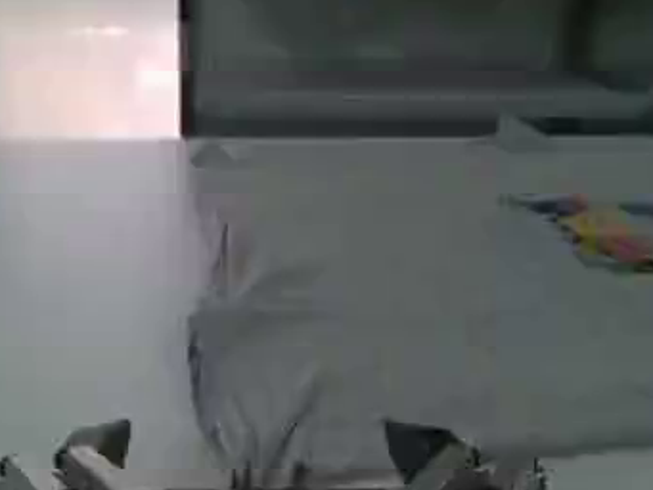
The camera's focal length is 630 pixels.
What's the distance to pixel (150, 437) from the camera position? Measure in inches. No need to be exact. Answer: Roughly 10in.
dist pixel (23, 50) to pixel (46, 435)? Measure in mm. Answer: Roughly 1679mm.
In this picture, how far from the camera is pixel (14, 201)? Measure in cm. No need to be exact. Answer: Roughly 49cm.
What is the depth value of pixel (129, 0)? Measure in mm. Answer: Roughly 1621mm.
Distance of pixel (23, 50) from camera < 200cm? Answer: Yes.
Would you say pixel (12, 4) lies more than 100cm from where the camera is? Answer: Yes.
